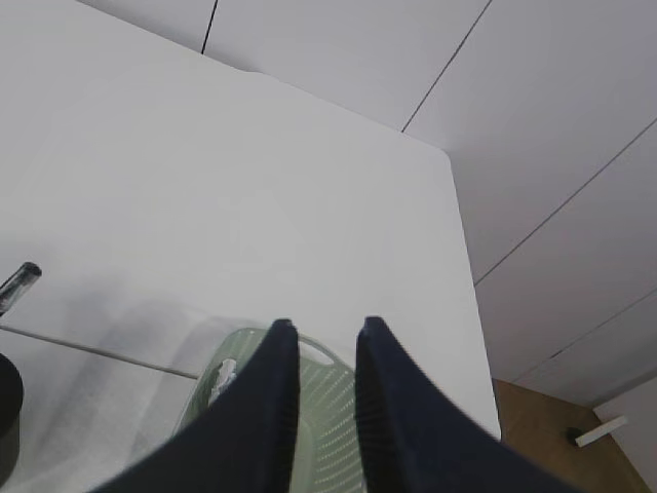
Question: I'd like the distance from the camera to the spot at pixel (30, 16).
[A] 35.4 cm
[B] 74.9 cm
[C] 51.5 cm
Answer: [B] 74.9 cm

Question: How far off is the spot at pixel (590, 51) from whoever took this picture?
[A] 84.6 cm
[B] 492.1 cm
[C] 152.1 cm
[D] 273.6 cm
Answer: [A] 84.6 cm

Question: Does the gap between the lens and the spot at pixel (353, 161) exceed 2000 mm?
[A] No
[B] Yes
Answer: [A] No

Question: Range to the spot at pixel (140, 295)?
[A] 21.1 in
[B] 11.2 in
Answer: [A] 21.1 in

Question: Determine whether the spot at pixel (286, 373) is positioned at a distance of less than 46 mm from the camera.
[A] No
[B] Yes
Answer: [A] No

